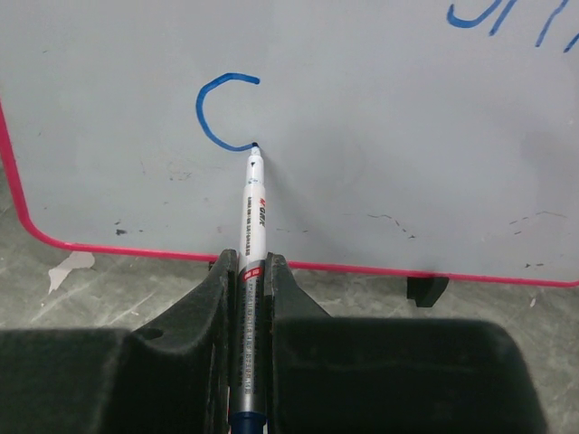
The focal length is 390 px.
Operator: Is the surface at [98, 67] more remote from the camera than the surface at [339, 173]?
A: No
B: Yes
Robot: A: No
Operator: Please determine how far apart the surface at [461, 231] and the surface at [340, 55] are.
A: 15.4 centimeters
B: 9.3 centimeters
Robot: A: 15.4 centimeters
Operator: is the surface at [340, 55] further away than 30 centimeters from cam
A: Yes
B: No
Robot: B: No
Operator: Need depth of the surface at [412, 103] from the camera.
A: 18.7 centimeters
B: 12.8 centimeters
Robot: A: 18.7 centimeters
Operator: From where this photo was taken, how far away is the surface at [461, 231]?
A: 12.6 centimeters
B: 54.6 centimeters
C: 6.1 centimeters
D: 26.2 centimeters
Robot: D: 26.2 centimeters
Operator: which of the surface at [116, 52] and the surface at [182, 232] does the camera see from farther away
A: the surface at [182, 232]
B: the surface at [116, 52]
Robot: A: the surface at [182, 232]
